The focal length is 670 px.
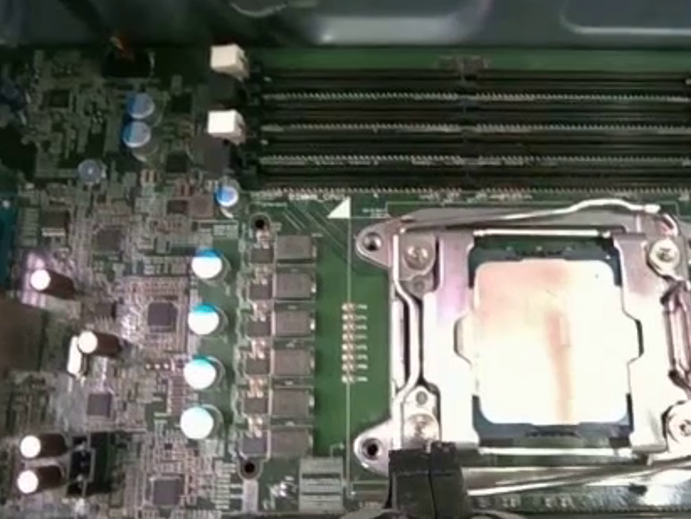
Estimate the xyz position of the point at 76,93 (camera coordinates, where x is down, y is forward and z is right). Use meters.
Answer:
(-0.050, 0.202, -0.081)

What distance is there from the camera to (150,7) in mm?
186

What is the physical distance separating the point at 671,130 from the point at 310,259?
114mm

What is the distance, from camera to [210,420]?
17.3 centimetres

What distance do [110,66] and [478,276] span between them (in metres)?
0.13

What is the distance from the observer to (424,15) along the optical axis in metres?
0.20

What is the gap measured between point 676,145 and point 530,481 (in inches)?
4.14

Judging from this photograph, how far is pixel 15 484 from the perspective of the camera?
0.18 m

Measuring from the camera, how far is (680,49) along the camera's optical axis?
19.9 centimetres

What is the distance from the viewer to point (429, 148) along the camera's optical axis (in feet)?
0.63

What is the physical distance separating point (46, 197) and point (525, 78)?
5.70 inches

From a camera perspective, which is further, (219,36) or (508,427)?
(219,36)

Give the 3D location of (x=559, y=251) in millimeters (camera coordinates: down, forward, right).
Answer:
(-2, 184, 60)

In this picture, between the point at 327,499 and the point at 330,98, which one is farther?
the point at 330,98

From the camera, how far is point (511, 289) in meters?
0.18

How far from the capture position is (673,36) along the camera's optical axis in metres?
0.19

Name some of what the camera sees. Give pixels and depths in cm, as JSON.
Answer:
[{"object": "silver cpu cover", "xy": [431, 330], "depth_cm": 17.9}, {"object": "green motherboard", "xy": [155, 227], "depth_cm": 19.3}]
